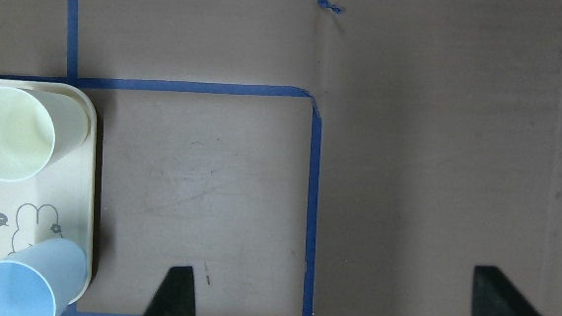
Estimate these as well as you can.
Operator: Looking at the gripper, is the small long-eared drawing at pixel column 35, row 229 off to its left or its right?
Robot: left
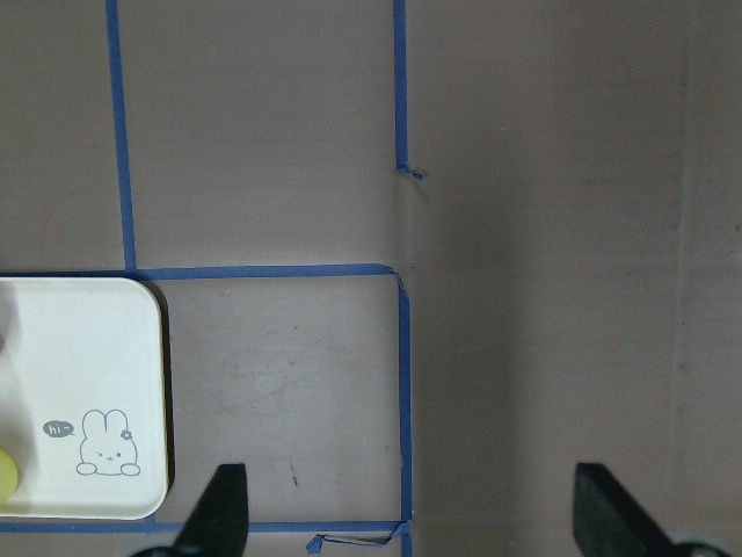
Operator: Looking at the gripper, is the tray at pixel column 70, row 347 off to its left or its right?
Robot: left
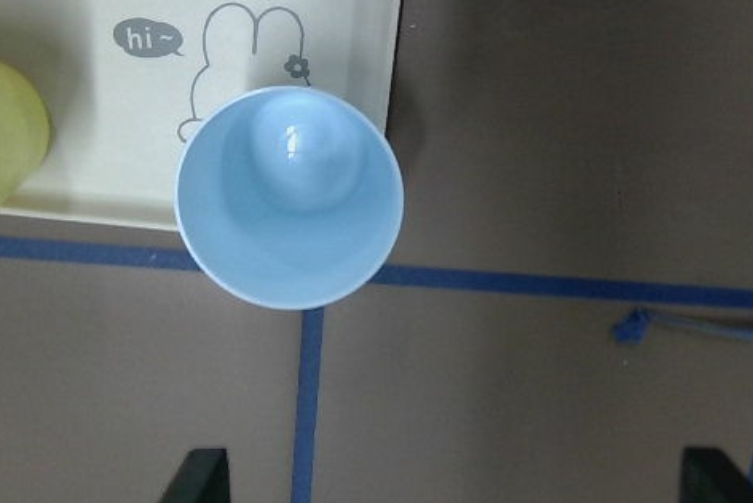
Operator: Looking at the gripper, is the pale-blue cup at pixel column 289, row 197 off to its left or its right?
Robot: left
